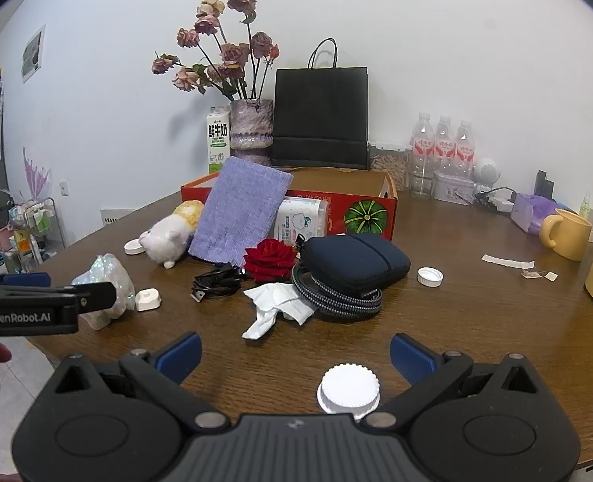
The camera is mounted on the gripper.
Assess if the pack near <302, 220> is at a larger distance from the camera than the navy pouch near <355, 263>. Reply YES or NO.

YES

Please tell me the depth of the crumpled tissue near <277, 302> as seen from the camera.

9.6 inches

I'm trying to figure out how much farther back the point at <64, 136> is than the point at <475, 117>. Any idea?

19.0 inches

